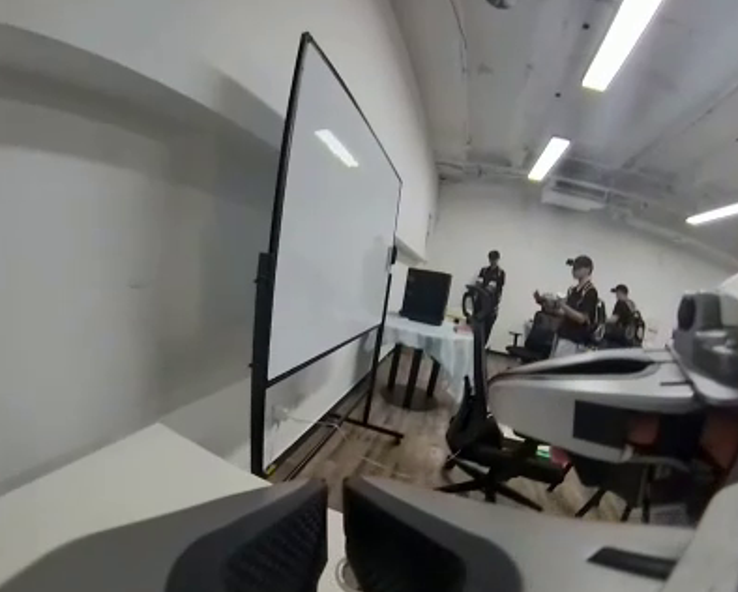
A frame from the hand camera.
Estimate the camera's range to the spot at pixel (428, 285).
246.1 cm

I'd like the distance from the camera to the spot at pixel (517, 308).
442.6 cm

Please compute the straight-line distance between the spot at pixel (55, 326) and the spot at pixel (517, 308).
506.1 cm

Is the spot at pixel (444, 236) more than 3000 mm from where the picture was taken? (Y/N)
Y

